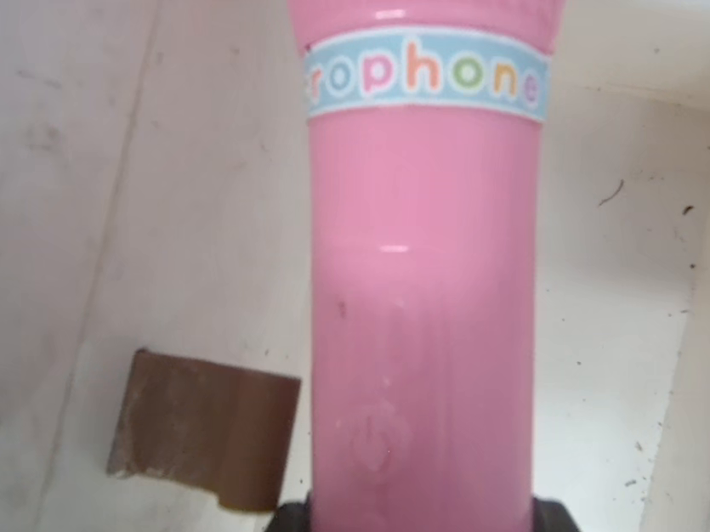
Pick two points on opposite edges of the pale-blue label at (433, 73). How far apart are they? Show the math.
True span ≈ 3.2 cm
Opposite edges: (304, 70), (548, 76)
Span in pixels = √((548 - 304)² + (76 - 70)²) = 244 px
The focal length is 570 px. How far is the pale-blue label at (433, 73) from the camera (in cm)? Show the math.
Depth = focal length · true span / span in pixels = 570 · 3.2 / 244 = 7.5 cm
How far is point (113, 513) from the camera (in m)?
0.100
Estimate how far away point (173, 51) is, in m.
0.097
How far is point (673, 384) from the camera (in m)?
0.204
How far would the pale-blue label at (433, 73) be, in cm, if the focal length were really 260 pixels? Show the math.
Depth = focal length · true span / span in pixels = 260 · 3.2 / 244 = 3.4 cm
